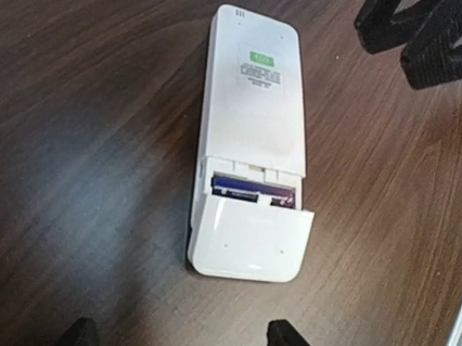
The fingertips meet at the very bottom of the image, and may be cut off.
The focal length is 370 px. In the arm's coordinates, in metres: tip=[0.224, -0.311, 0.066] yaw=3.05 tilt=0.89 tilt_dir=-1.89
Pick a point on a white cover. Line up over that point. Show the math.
White cover: at (249, 242)
Where the gripper would land: (144, 326)
Offset right in the image ~ 0.042 m
Offset up in the image ~ 0.036 m
Image right, in the arm's axes = (cos(yaw), sin(yaw)) = (cos(3.05), sin(3.05)) = (-0.996, 0.091)
Image up, in the arm's axes = (-sin(yaw), cos(yaw)) = (-0.091, -0.996)
Move = offset right * image right + offset up * image up = 0.042 * (-0.996, 0.091) + 0.036 * (-0.091, -0.996) = (-0.045, -0.032) m
Target = tip + move = (0.224, -0.311) + (-0.045, -0.032) = (0.179, -0.343) m
Distance to move = sqrt((-0.045)**2 + (-0.032)**2) = 0.055 m
Lined up to begin with (within 0.02 m)? 0.055 >= 0.02, so no
